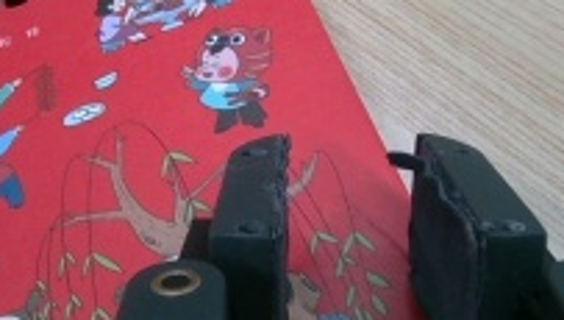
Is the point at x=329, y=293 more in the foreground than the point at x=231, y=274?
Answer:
no
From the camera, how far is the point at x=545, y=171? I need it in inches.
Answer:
5.0 inches from the camera.
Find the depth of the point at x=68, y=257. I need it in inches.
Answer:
Roughly 4.9 inches from the viewpoint.
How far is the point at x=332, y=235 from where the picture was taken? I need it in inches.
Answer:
I'd say 4.6 inches.
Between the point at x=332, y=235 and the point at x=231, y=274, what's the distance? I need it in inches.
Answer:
That's roughly 1.9 inches.
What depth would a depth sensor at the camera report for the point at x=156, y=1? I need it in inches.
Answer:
Estimated at 6.1 inches.
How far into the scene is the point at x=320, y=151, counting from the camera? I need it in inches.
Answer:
Around 5.0 inches.
